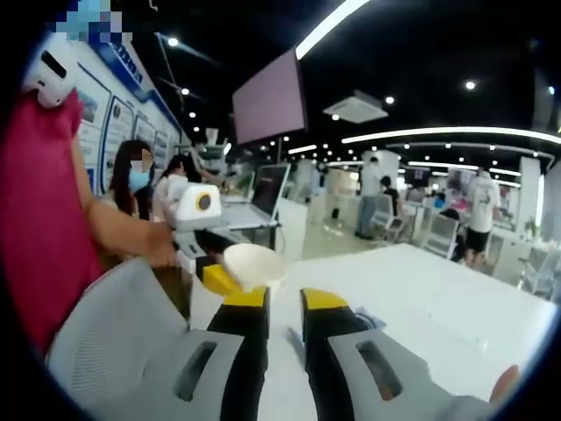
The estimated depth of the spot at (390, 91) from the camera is 2.40 m.
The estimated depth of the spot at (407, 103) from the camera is 2.58 m.
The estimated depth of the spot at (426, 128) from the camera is 3.05 m.
